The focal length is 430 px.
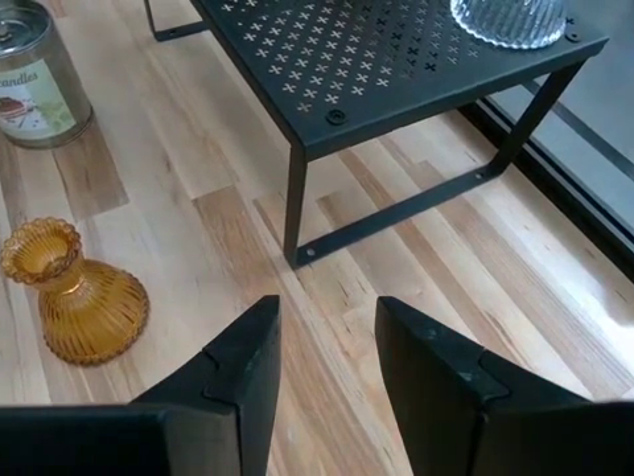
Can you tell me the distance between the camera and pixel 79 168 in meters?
0.343

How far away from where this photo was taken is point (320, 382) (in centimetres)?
27.3

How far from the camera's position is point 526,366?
293 millimetres

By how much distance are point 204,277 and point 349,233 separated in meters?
0.115

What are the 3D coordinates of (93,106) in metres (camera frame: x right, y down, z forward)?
(-0.206, -0.121, 0.383)

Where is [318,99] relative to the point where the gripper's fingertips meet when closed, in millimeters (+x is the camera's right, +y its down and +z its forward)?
(-4, -88, 106)

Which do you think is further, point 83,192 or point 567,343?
point 83,192

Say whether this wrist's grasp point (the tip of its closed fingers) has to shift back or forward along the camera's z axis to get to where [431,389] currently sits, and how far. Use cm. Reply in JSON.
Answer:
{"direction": "back", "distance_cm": 3.5}

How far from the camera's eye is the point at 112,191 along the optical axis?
0.335 metres

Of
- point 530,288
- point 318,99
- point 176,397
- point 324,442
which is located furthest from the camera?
point 530,288

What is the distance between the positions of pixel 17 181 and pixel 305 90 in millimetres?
263

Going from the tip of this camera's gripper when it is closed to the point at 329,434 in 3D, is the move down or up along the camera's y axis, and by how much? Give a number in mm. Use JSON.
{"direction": "down", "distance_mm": 99}

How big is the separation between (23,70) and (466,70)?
0.983 feet

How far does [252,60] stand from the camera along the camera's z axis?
0.746 ft

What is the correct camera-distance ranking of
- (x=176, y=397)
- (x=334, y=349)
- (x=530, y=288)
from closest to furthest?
1. (x=176, y=397)
2. (x=334, y=349)
3. (x=530, y=288)

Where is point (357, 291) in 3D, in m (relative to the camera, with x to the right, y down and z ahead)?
(0.028, 0.038, 0.310)

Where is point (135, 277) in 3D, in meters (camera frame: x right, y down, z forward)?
(-0.126, 0.027, 0.290)

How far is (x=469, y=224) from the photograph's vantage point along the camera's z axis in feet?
1.155

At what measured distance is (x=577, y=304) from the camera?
1.057 ft

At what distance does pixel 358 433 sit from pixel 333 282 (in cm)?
10.1

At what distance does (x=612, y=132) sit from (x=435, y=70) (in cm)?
177.7

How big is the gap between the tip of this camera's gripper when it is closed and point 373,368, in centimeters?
18.8

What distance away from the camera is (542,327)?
0.310m

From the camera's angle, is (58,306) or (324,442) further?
(324,442)

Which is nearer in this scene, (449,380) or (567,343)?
(449,380)

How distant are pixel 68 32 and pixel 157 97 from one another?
147mm

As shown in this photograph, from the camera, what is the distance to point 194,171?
0.353 metres
